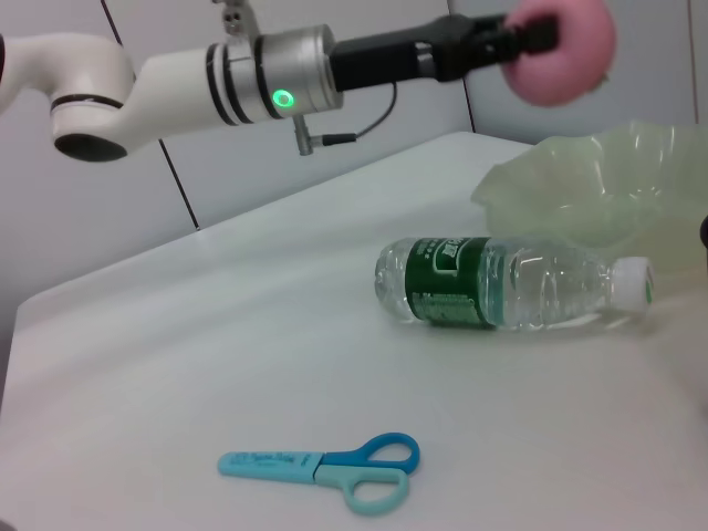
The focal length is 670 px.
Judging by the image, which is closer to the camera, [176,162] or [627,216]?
[627,216]

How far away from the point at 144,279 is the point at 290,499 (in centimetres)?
42.8

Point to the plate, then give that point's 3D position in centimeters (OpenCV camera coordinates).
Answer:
(597,195), at (20.6, -6.3, 58.7)

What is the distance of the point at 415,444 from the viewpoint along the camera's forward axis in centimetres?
36.4

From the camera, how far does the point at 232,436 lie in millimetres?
426

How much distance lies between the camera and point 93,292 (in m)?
0.73

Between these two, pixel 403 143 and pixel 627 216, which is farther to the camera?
pixel 403 143

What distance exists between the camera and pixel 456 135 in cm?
90.6

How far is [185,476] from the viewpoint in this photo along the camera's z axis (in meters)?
0.40

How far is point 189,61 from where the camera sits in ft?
1.53

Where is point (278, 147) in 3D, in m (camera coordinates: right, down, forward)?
(-0.104, -0.150, 0.844)

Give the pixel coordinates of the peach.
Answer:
[563, 48]

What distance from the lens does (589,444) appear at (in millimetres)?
341

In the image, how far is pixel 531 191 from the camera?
581 mm

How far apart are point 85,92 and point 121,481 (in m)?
0.27

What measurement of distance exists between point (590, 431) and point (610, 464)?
25 millimetres

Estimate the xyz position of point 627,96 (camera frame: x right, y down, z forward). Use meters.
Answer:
(0.252, -0.161, 0.640)

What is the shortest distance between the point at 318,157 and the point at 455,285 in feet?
1.56

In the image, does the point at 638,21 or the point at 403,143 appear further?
the point at 403,143
